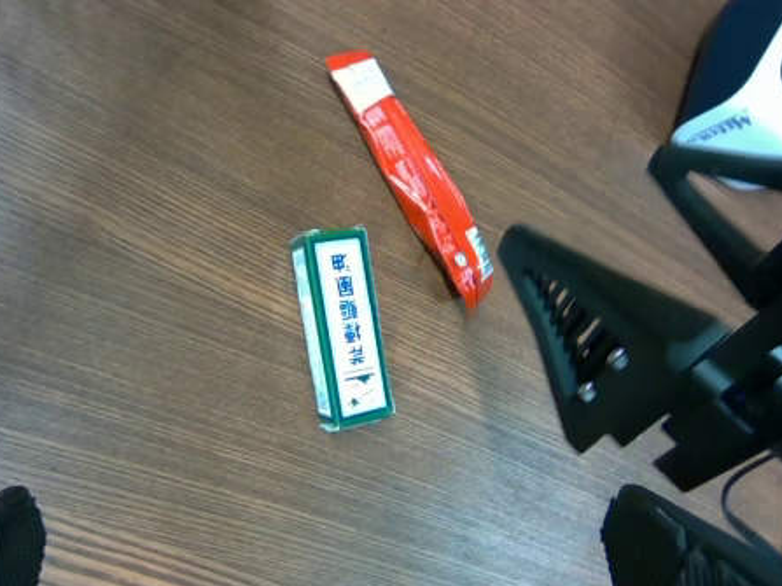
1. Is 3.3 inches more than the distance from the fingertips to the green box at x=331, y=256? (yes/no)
No.
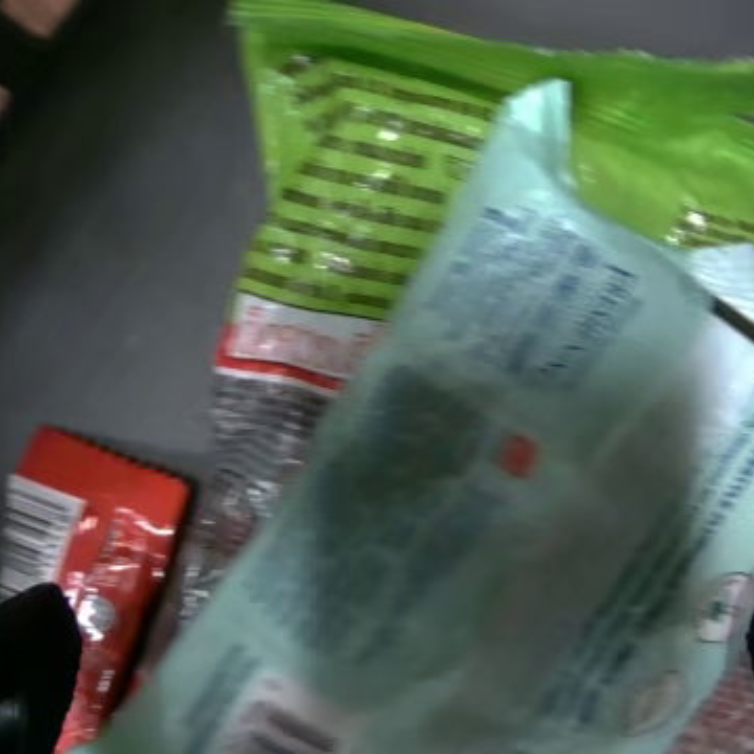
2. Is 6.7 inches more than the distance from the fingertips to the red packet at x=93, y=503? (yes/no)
Yes.
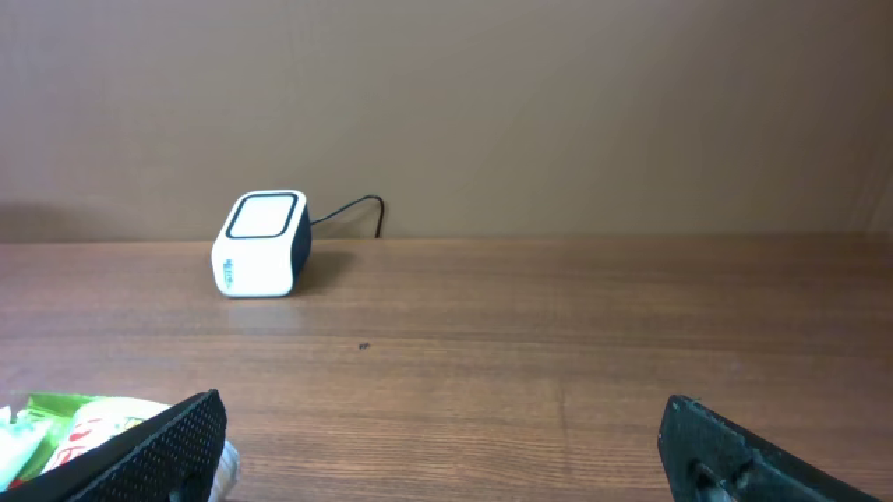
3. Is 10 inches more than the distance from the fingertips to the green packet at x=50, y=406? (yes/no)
No.
